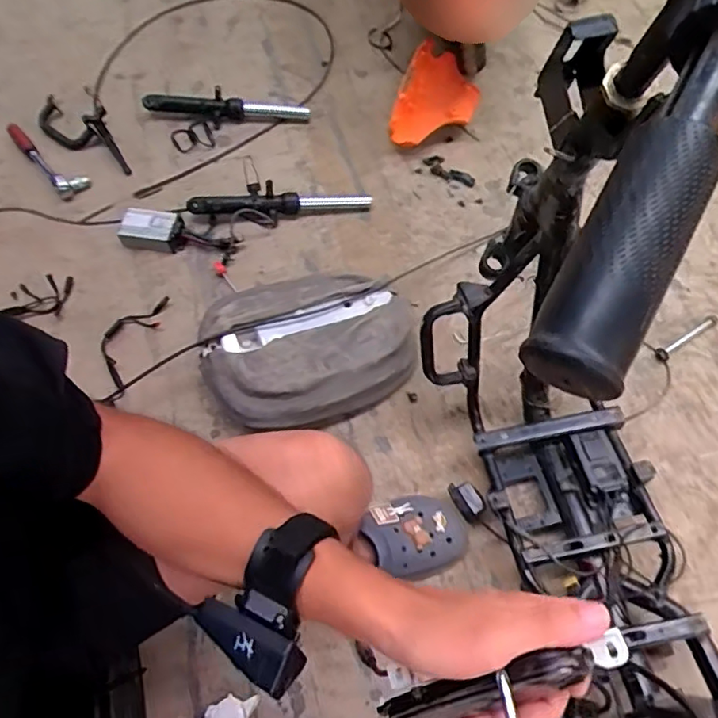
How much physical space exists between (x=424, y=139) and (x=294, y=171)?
10.74 inches

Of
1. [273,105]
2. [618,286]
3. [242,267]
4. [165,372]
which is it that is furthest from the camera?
[273,105]

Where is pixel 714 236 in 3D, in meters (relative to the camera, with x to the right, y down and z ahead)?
(0.732, -0.252, 1.162)

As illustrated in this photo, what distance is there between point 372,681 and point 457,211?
2.673ft

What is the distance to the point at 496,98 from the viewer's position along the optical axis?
128.3cm

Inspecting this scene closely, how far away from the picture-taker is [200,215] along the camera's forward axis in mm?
1009

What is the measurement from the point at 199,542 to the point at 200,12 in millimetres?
1226

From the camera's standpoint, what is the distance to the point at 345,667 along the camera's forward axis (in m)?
0.755

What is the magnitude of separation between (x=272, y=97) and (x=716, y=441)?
1.014 m

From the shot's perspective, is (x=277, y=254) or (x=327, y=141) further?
(x=327, y=141)

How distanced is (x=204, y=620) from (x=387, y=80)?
1201 mm

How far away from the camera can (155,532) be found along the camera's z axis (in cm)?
36.5

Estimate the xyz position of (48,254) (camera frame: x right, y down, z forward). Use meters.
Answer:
(-0.548, -0.184, 0.996)

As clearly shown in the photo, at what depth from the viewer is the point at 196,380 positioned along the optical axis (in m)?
0.895

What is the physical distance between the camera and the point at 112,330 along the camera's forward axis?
92.9 cm

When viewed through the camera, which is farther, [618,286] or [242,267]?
[242,267]

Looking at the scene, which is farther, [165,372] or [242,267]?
[242,267]

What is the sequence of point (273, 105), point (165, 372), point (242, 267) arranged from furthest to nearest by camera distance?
point (273, 105)
point (242, 267)
point (165, 372)

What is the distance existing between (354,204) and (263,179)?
0.179 metres

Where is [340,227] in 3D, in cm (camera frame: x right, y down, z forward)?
(-3.5, -24.8, 106.6)

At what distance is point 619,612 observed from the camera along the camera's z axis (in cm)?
73.4

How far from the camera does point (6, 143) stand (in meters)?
1.060

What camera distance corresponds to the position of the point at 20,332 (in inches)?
14.24
